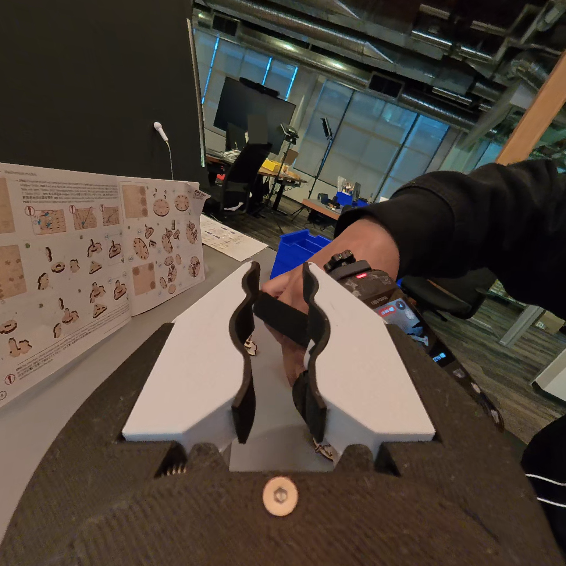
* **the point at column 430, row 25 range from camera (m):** 3.81
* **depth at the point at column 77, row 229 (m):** 0.28
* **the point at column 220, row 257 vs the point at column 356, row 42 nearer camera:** point at column 220, row 257
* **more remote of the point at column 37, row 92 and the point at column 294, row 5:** point at column 294, row 5
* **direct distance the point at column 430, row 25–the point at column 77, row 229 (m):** 5.13
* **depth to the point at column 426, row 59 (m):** 4.35
